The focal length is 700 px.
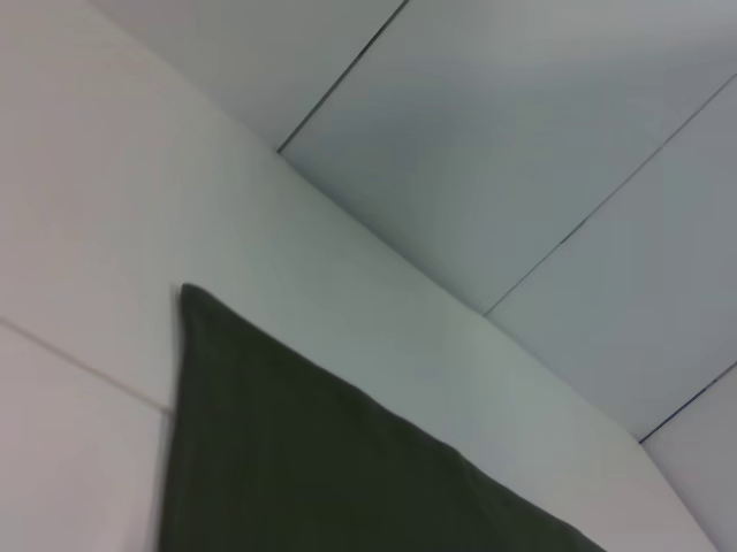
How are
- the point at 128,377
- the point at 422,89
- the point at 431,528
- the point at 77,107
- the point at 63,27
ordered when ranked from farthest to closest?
the point at 422,89
the point at 63,27
the point at 77,107
the point at 431,528
the point at 128,377

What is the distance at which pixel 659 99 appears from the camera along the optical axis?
845 millimetres

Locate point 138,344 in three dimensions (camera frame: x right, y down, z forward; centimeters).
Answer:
(-10.4, 3.0, 33.2)

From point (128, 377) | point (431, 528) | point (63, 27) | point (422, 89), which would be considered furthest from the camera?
point (422, 89)

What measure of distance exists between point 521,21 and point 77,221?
58.4cm

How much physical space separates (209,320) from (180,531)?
150 millimetres

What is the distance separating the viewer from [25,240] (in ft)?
1.09

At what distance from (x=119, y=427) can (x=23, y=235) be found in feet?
0.37

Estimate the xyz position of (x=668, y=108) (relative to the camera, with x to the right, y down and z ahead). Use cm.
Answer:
(37.0, -20.7, 85.2)

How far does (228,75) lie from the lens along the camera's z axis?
772 mm

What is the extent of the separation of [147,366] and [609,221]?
739 mm

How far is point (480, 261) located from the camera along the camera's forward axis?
3.044 ft

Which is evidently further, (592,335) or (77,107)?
(592,335)

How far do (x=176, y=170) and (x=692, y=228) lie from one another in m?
0.70

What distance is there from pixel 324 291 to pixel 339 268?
83mm

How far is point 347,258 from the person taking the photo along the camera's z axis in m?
0.70

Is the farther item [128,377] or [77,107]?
[77,107]

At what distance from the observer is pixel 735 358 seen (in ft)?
3.45

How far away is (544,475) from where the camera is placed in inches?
24.92

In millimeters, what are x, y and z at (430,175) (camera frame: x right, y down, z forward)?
(85, -129, 858)

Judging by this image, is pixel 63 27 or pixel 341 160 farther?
pixel 341 160

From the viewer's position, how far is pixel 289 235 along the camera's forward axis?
62.2cm

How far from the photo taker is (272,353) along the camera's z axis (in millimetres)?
414
